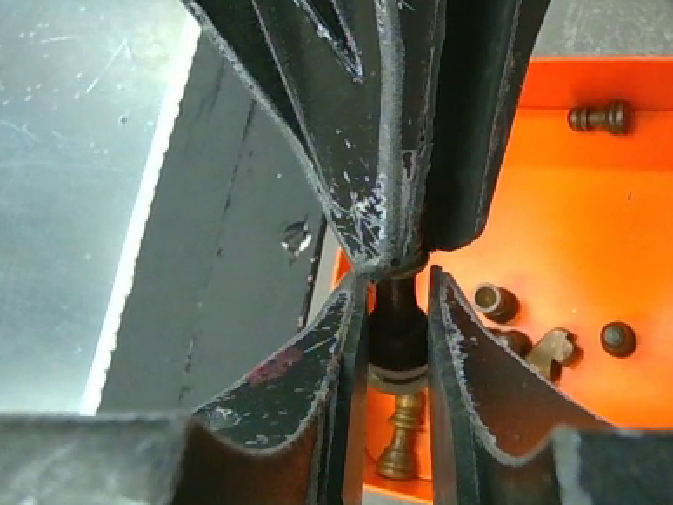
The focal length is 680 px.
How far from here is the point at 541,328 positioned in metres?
0.31

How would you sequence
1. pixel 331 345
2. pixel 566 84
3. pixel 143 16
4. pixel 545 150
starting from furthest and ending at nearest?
1. pixel 143 16
2. pixel 545 150
3. pixel 566 84
4. pixel 331 345

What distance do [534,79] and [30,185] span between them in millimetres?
338

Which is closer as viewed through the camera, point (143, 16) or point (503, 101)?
point (503, 101)

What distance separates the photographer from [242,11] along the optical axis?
0.13 meters

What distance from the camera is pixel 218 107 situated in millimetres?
415

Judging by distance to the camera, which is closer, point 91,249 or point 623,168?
point 623,168

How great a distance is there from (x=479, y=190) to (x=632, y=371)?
20.2 centimetres

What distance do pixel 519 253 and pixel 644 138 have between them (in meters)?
0.08

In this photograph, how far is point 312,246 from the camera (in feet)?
1.22

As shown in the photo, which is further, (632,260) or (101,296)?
(101,296)

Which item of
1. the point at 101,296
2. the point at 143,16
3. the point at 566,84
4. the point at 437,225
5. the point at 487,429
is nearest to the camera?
the point at 487,429

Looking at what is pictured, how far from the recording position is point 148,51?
0.45 metres

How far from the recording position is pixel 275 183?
0.39 meters

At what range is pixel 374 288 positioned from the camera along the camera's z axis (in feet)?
0.45

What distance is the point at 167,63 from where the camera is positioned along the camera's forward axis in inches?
17.35

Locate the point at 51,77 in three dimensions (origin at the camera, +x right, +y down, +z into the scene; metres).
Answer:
(-0.195, -0.121, 0.483)

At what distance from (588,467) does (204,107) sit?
16.14 inches

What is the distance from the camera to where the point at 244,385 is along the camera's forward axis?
92 mm

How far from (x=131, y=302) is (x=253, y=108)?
5.21 inches

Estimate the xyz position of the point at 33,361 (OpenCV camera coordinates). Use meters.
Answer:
(-0.180, 0.064, 0.436)

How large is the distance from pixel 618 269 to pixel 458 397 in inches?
9.55

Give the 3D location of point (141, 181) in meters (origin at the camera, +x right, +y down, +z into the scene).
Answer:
(-0.117, -0.044, 0.429)
